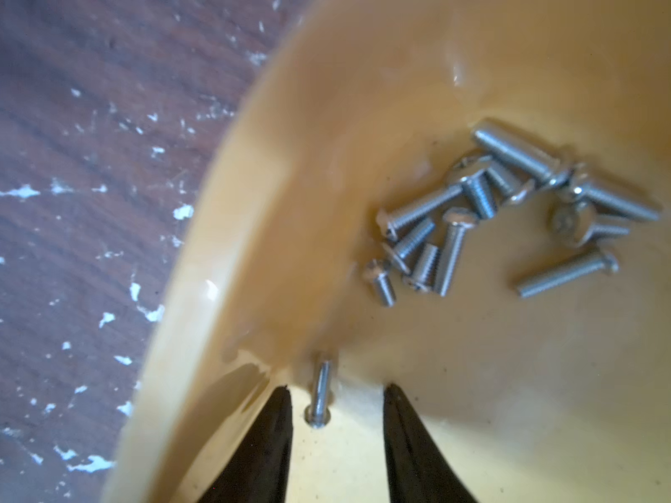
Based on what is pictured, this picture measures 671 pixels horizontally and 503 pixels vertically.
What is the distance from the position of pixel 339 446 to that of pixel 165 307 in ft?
0.271

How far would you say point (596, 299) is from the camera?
8.2 cm

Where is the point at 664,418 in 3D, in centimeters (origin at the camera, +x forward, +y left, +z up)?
(8.7, -9.9, -4.7)

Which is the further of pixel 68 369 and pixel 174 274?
pixel 68 369

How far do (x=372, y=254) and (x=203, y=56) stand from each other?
0.074 metres

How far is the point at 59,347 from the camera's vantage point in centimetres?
12.1

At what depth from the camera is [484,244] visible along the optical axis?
0.271 feet

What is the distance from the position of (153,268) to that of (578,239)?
0.443 ft

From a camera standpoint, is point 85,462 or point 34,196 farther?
point 85,462

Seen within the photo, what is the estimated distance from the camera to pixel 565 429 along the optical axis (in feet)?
0.306

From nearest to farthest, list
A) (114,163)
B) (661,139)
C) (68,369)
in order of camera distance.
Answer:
(661,139)
(114,163)
(68,369)

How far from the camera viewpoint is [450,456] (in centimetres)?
10.2

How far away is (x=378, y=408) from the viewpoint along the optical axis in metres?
0.102

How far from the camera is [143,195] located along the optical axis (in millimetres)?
96

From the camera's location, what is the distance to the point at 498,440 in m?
0.098

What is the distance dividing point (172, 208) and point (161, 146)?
19 mm

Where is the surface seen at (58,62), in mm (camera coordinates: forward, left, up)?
(89, 89, 57)

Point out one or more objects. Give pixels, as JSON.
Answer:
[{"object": "box wall", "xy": [322, 174]}]
